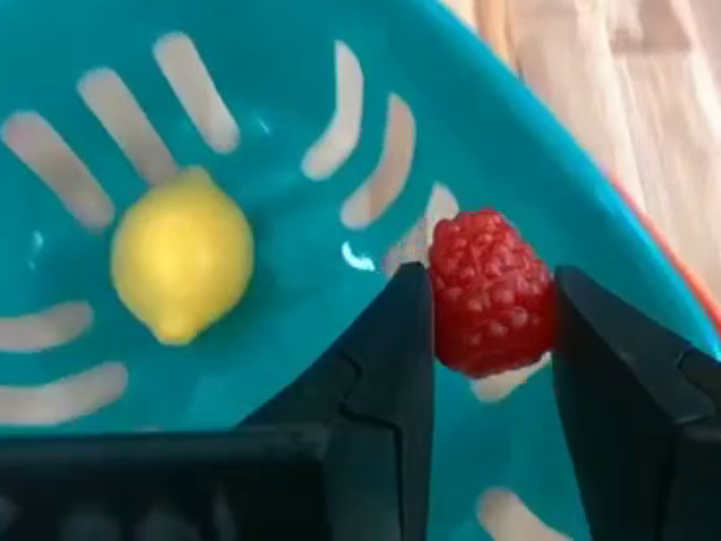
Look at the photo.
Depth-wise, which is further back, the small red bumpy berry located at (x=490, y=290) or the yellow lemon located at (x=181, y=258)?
The yellow lemon.
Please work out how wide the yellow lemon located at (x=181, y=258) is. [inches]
Roughly 1.8 inches.
